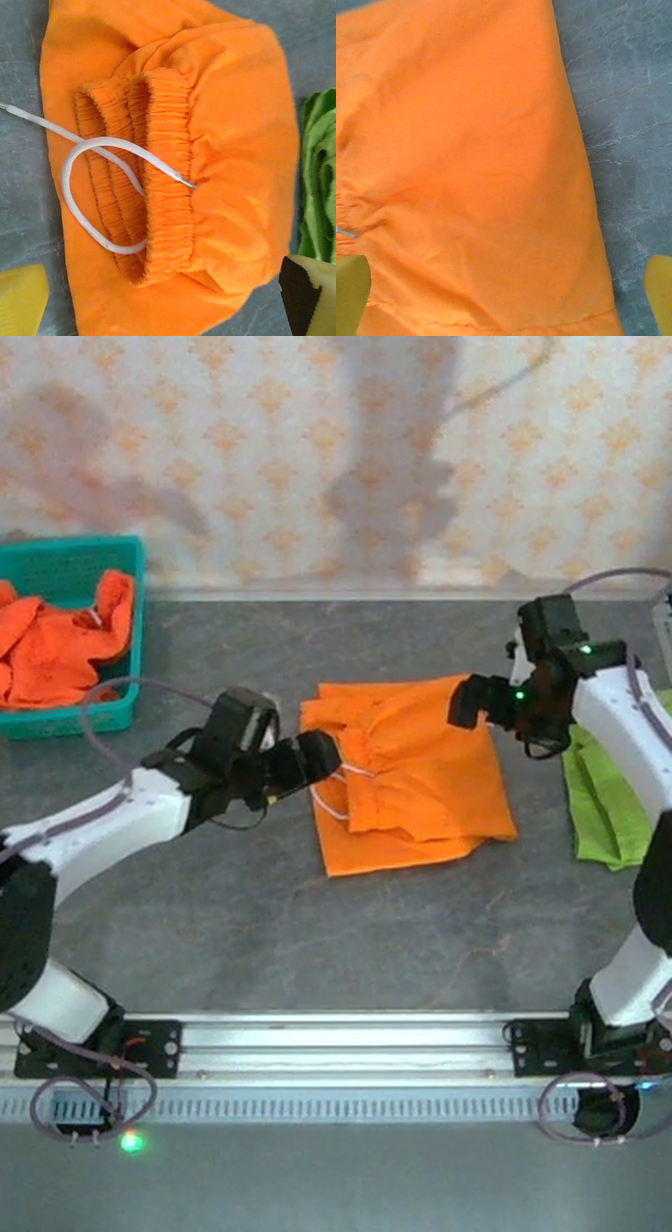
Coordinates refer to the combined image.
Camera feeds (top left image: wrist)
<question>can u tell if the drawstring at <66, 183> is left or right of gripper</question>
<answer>Left</answer>
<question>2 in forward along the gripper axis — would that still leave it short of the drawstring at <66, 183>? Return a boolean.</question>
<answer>True</answer>
